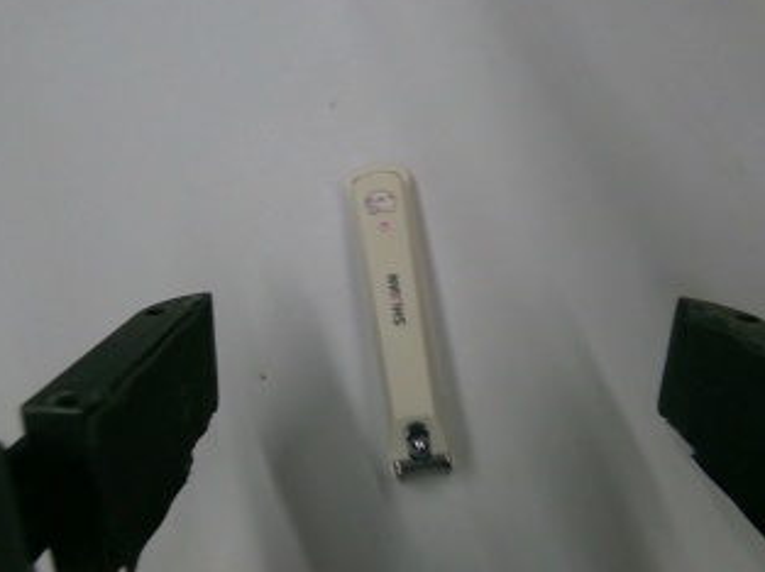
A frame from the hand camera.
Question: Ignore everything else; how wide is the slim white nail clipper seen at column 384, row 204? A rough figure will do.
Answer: About 1 cm

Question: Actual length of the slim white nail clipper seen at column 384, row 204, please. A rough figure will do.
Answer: About 7 cm

